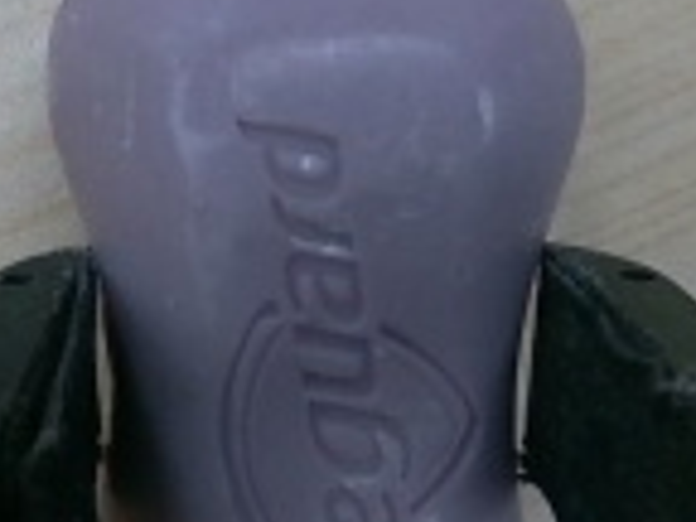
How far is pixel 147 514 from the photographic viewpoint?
0.294 ft

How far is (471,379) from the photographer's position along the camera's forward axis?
0.09 meters

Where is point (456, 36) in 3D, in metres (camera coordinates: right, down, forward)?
(0.008, -0.017, 0.083)

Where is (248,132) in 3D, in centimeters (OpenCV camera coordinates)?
(-0.8, -1.0, 8.0)

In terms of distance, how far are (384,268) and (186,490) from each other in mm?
25

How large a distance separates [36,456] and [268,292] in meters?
0.02

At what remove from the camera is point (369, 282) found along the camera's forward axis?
84mm

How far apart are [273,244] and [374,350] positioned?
0.47 inches

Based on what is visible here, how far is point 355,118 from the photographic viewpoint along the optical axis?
8.1 cm

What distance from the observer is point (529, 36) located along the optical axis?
8.5 cm

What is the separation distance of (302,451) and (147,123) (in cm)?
2.9

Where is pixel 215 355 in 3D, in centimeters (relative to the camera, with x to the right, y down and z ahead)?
(-1.1, 0.8, 8.4)

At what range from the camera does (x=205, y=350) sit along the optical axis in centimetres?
8.4

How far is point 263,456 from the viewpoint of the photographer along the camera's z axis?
8.5 cm

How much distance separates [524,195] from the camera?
8.7 cm

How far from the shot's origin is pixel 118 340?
8.9 cm
